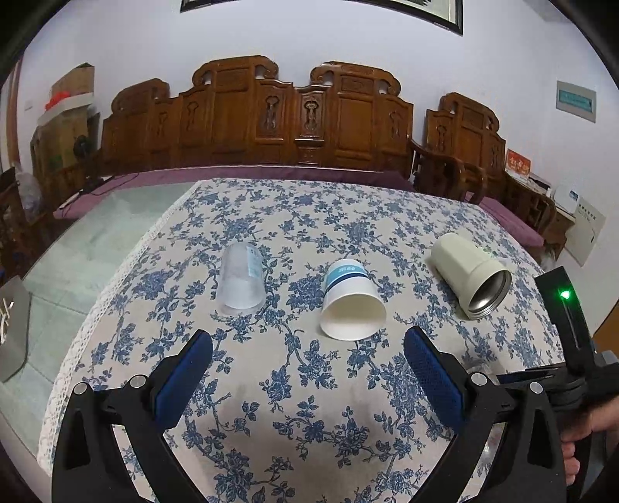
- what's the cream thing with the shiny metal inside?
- it's a cup with a metal lining, lying on its side.
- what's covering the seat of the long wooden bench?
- a purple cushion
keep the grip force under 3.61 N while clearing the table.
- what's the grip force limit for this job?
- 3.61 N
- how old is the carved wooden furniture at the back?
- can't tell its age from the photo.
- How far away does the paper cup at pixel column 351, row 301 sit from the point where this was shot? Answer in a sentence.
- The distance between the lens and the paper cup at pixel column 351, row 301 is 0.233 m.
